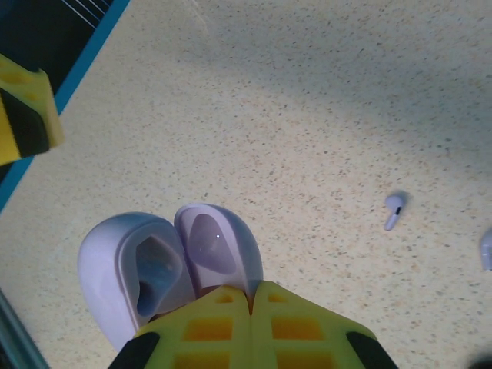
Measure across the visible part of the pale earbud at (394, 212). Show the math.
Real size ≈ 2.7 cm
Edge pixels: (394, 225), (395, 194)
Size in pixels = √((395 − 394)² + (225 − 194)²) = 31 px
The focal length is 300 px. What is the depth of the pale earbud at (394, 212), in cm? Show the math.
Depth = focal length × real size ÷ size in pixels = 300 × 2.7 ÷ 31 = 26.1 cm
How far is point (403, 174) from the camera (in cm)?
27.9
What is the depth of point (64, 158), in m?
0.518
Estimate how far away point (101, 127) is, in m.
0.499
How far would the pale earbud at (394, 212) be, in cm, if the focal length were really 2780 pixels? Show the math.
Depth = focal length × real size ÷ size in pixels = 2780 × 2.7 ÷ 31 = 242.1 cm
